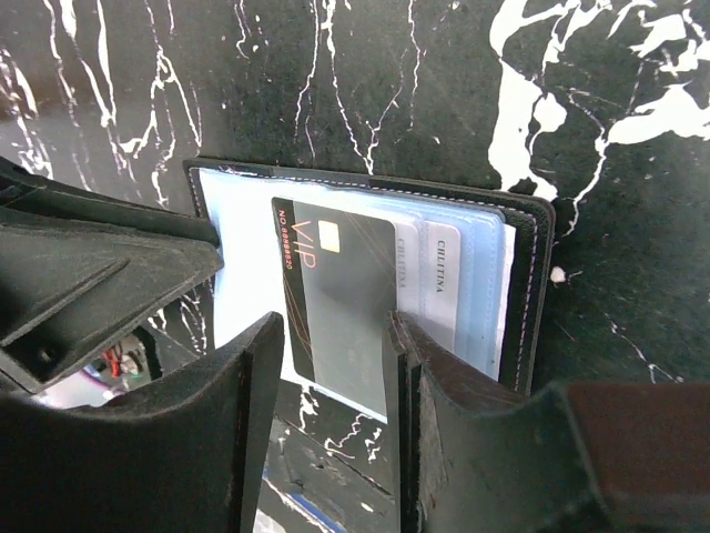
Operator: Pixel (152, 390) — depth?
Options: 0.123 metres | 0.084 metres | 0.182 metres | 0.267 metres
Robot: 0.084 metres
Operator: Distance from pixel (152, 390) to pixel (54, 279)?
Options: 0.064 metres | 0.102 metres | 0.041 metres | 0.162 metres
Robot: 0.102 metres
Operator: Can you tell how far pixel (490, 181) is from the camera?
Options: 0.121 metres | 0.192 metres
Robot: 0.121 metres
Operator: Nearer to camera: pixel (337, 319), or pixel (272, 68)?
Options: pixel (337, 319) | pixel (272, 68)
Robot: pixel (272, 68)
Operator: For this image, determine the depth of pixel (293, 158).
Options: 0.464 metres | 0.160 metres | 0.273 metres | 0.790 metres
Robot: 0.160 metres
Operator: Estimate the distance from the camera to pixel (98, 234).
Options: 0.464 metres | 0.801 metres | 0.269 metres | 0.156 metres
Robot: 0.156 metres
Operator: Distance of pixel (490, 181) relative to pixel (272, 68)?
Options: 0.653 metres | 0.330 metres | 0.167 metres | 0.085 metres
Robot: 0.085 metres
Operator: distance camera pixel (54, 279)
Options: 0.156 metres | 0.255 metres
Robot: 0.156 metres
